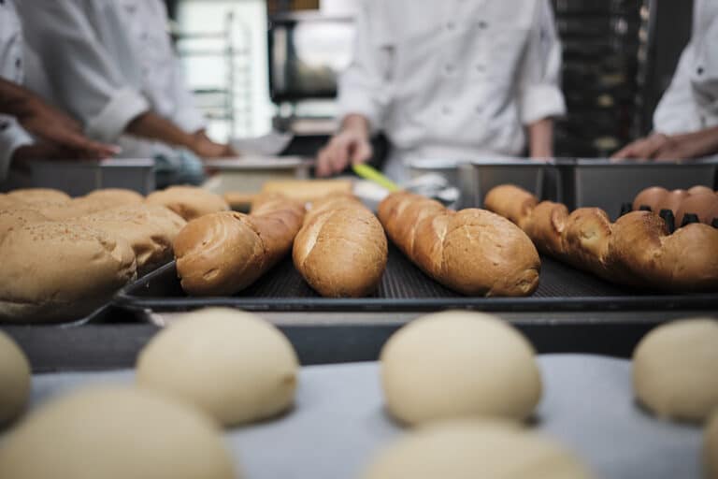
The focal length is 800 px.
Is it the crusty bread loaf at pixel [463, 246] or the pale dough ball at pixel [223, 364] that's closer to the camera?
pale dough ball

